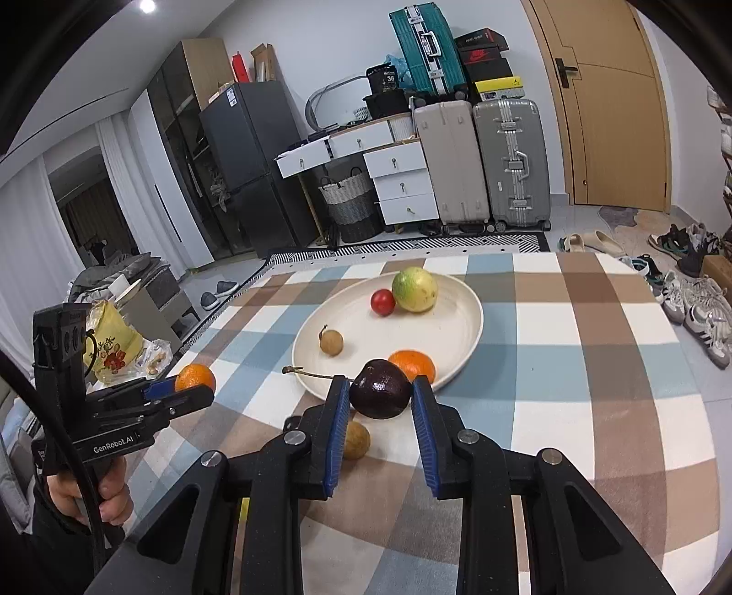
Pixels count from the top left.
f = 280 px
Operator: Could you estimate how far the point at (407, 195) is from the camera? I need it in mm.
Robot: 1768 mm
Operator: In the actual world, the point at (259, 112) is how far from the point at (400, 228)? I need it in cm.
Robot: 166.3 cm
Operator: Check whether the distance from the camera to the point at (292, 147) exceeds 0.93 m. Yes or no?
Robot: Yes
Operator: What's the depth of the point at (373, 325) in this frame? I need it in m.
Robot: 0.361 m
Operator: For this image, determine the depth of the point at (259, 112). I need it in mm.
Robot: 1799 mm
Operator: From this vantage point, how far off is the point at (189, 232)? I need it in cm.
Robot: 305.3 cm
